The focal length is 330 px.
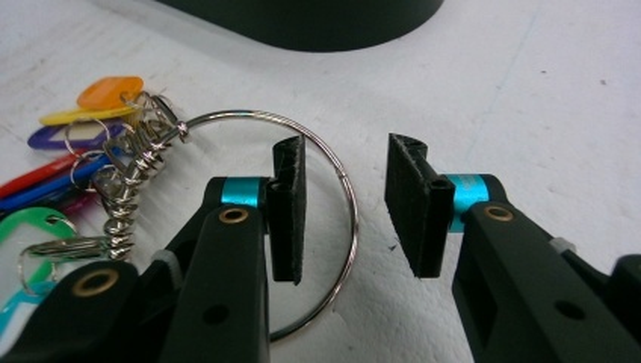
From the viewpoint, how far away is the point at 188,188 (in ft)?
0.448

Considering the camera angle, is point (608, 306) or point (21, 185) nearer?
point (608, 306)

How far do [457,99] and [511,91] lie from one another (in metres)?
0.027

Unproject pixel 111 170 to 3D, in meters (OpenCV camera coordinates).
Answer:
(-0.080, -0.004, 0.126)

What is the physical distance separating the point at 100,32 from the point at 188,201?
0.491 feet

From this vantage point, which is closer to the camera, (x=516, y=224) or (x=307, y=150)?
(x=516, y=224)

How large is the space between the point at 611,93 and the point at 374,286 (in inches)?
5.74

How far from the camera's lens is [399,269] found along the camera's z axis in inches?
4.45

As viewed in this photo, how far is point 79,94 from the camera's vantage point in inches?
6.81

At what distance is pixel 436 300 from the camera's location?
107mm

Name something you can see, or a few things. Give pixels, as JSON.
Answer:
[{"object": "large thin steel ring", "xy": [333, 162]}]

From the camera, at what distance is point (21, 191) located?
0.126 meters

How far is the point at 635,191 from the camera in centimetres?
12.4

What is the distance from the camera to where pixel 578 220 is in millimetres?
119

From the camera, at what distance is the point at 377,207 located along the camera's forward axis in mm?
126

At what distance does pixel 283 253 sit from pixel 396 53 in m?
0.138

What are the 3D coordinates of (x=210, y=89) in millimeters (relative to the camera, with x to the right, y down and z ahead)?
(-56, -47, 169)

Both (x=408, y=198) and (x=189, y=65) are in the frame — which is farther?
(x=189, y=65)
